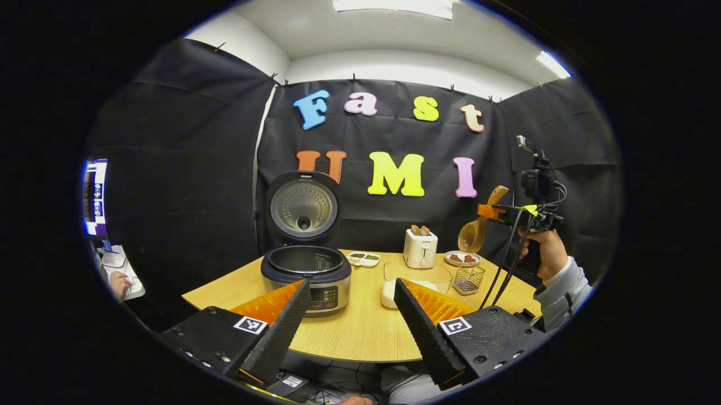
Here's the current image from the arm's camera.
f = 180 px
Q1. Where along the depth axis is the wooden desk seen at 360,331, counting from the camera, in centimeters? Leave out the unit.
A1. 31.4

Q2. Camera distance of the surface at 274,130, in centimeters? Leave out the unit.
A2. 101.4

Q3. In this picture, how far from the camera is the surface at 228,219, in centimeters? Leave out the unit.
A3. 85.3

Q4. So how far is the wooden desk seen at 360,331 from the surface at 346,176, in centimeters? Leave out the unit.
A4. 89.8

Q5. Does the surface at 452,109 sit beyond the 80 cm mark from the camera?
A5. yes

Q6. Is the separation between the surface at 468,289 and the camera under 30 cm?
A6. no

